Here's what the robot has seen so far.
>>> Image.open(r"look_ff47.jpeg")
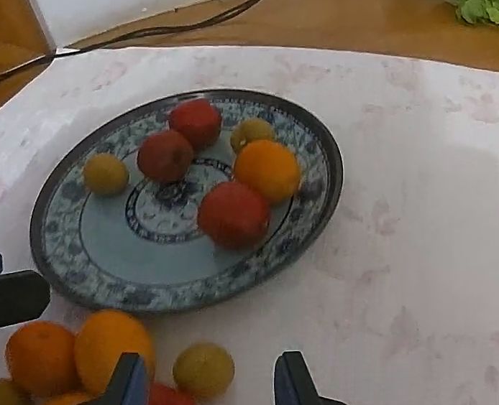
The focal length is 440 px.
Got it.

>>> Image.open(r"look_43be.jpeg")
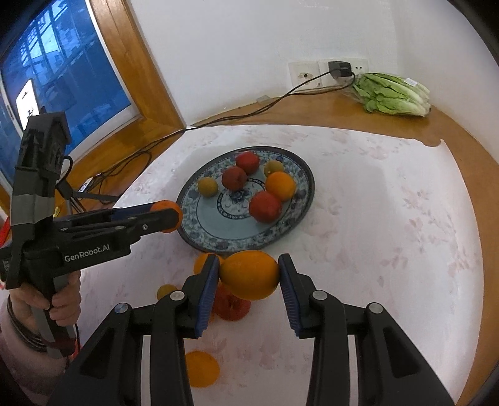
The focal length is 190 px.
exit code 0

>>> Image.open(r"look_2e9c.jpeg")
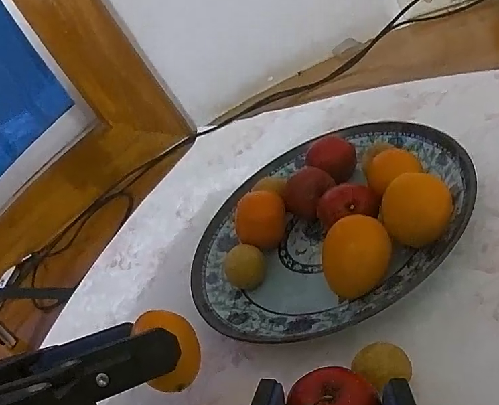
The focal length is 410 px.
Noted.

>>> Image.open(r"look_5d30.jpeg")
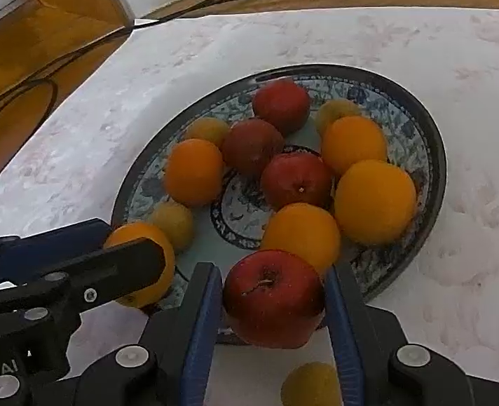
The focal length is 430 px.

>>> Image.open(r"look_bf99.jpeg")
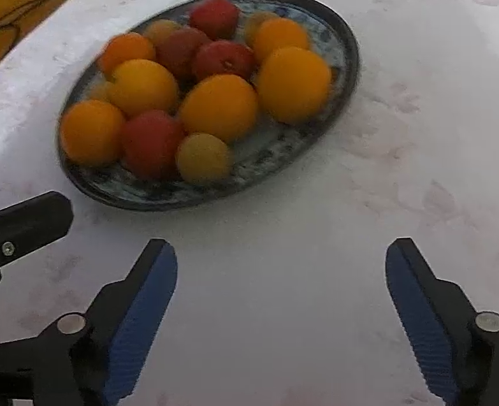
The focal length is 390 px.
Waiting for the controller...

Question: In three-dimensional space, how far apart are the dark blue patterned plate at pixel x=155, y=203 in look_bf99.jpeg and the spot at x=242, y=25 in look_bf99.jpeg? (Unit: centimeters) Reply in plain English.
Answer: It comes to 13.8cm.

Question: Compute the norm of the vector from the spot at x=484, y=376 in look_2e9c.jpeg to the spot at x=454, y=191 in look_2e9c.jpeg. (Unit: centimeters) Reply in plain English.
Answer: Best guess: 10.1cm.

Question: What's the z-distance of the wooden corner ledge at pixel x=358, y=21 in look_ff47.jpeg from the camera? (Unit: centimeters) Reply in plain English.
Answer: I'd say 41.2cm.

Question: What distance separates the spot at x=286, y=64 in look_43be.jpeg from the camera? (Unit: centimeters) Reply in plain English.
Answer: 40.7cm from the camera.

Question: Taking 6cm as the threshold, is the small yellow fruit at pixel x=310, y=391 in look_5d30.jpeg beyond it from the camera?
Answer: yes

